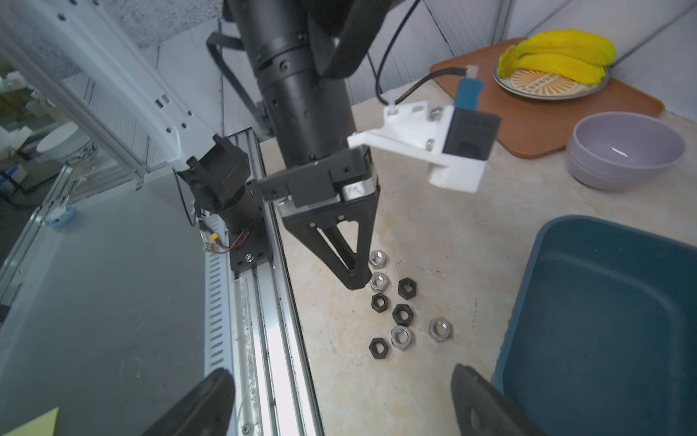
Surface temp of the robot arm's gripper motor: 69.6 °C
Where along the depth axis is the spot at x=367, y=219, counting from the camera (cm)? A rough figure will do.
Approx. 16 centimeters.
I'd like to know the distance between the nuts at x=403, y=313 and the box at x=602, y=320. In cm, please. A rough figure will do.
Approx. 21 centimeters.
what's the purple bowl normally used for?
It's normally used for holding or serving food.
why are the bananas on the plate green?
They aren't green, the bananas on the plate are yellow.
For this image, determine the depth of the nuts at x=403, y=313. In cm, please. A rough figure will do.
Approx. 32 centimeters.
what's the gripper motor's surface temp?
The gripper motor's surface temp is 69.6 °C.
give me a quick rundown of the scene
A black robot arm with a gripper is over a light wood-look tabletop, with a loose group of black and silver hex nuts near its fingertips. A dark blue-green bin sits on the right, with a purple bowl and a brown tray holding a plate of bananas behind it. Metal rails and a grey surface are on the left.
Is the spot at x=518, y=31 in front of the box at x=602, y=320, as seen from the camera? True or false?
False.
